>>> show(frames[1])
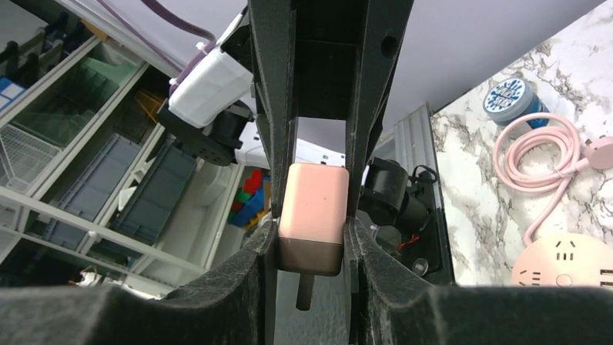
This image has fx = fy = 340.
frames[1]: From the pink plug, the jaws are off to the left as seen in the photo.
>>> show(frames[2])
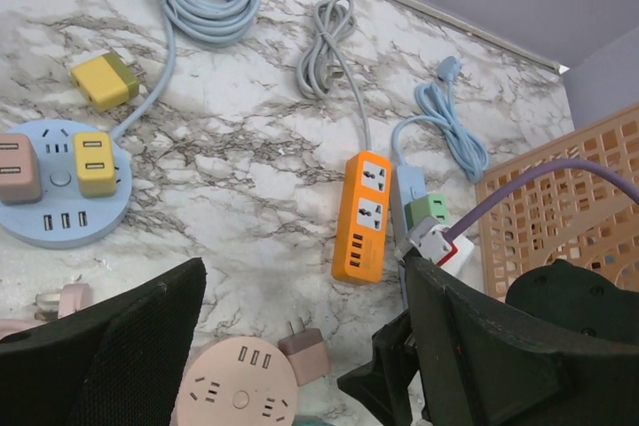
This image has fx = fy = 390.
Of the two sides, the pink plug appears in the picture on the left.
